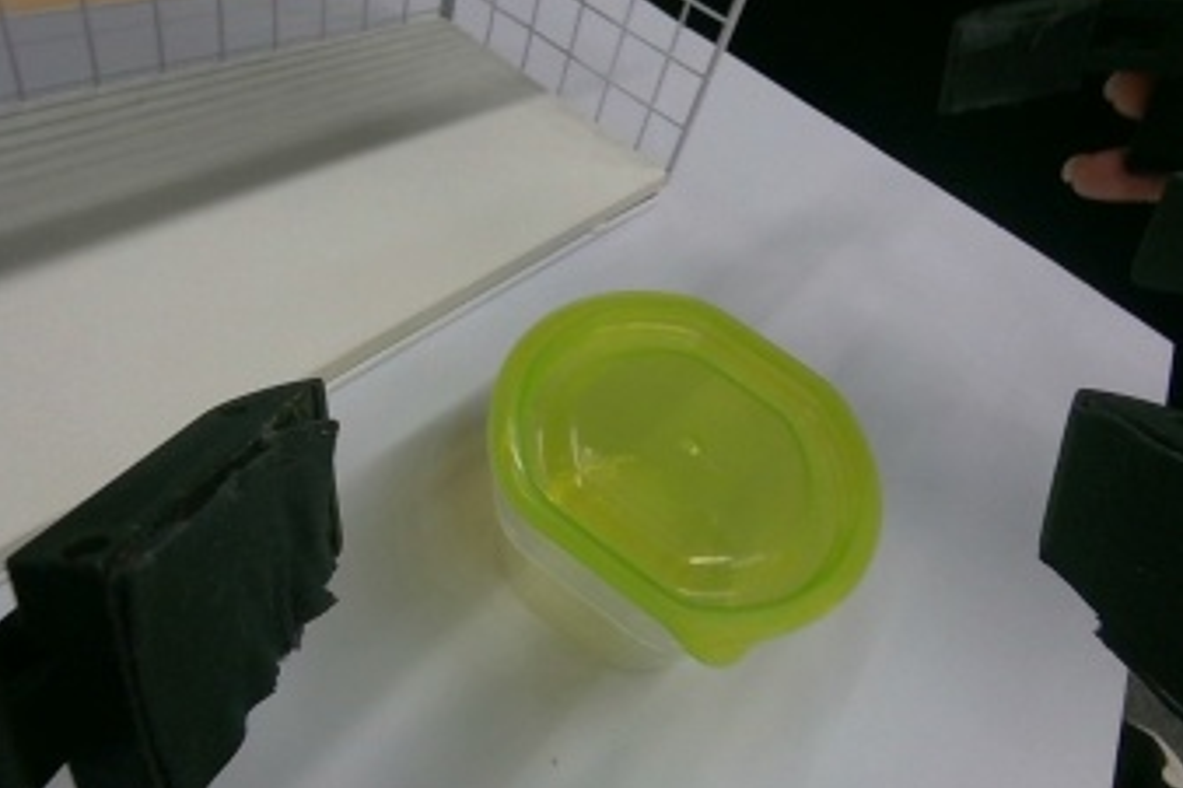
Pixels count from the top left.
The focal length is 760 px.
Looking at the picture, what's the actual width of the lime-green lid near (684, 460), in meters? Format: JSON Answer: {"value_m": 0.102}
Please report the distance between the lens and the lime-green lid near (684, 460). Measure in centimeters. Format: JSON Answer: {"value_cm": 19.9}
